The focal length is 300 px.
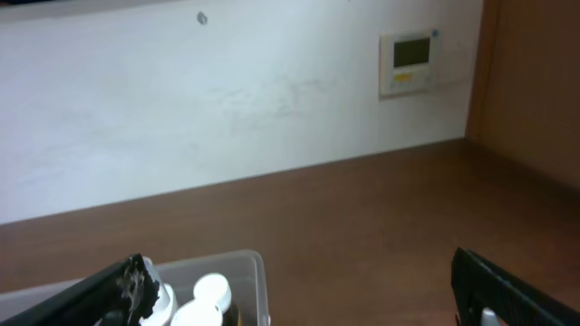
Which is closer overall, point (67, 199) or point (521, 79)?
point (521, 79)

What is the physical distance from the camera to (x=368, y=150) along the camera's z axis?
2.300 ft

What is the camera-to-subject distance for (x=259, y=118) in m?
0.626

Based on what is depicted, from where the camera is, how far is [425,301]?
0.342 metres

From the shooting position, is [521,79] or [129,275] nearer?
[129,275]

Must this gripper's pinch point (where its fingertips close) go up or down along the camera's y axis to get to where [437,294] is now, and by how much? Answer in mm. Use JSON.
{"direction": "down", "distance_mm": 123}

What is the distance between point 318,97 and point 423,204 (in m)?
0.296

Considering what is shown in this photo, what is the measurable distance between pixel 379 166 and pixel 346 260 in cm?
29.5

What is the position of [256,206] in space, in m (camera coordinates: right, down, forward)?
(-0.058, 0.086, 0.563)

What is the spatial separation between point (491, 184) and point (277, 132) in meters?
0.425

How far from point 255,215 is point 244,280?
0.740ft

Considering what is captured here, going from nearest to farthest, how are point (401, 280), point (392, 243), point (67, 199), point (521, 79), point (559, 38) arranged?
point (401, 280) < point (392, 243) < point (559, 38) < point (521, 79) < point (67, 199)

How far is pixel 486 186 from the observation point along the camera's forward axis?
0.535 meters

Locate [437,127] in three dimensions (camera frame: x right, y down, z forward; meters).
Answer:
(0.360, -0.084, 0.704)

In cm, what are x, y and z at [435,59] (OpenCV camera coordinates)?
(31.7, -22.1, 62.7)

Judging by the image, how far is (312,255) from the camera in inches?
16.92

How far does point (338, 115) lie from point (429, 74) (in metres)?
0.215

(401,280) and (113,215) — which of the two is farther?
(113,215)

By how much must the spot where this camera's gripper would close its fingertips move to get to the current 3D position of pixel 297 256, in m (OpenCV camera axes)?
(0.015, 0.104, 0.337)

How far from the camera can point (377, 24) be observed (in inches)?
22.92

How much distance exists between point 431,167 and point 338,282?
36.7cm

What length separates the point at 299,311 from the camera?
349 mm

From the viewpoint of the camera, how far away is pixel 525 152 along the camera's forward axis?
587 mm

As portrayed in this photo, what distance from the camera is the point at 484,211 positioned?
471 millimetres

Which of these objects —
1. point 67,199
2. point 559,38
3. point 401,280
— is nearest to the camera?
point 401,280

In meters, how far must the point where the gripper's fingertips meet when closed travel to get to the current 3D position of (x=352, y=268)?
0.336

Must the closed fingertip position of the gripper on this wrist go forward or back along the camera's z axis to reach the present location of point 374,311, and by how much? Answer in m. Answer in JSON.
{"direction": "forward", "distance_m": 0.243}
